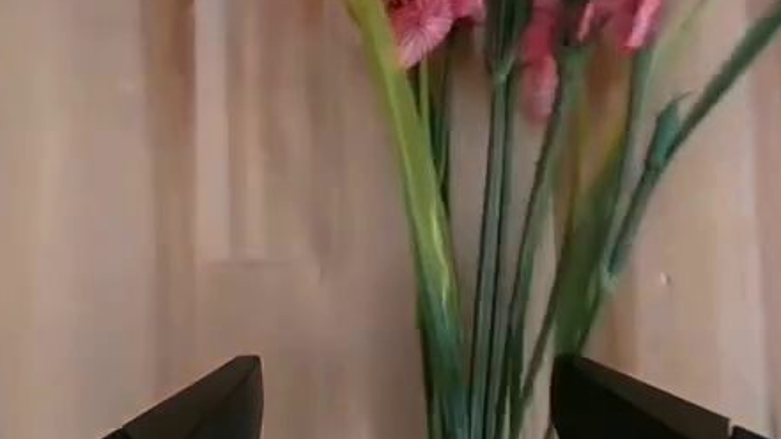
[request] Sideways, where's the bunched green stems located at (493, 315) compared to the fingertips in m? Roughly is fine. Reply in plain English.
[reply] Probably 0.02 m to the right.
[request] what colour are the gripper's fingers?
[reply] black
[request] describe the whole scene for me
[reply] several pink flowers with long green stems are laid out on a light wooden surface, with the blooms partly cut off at the top of the view. two dark gripper fingers reach in from the bottom, one of them by the stems. the picture is a bit blurry.
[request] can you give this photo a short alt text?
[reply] a bunch of pink flowers with long green stems lies on a wooden surface, near a black gripper.
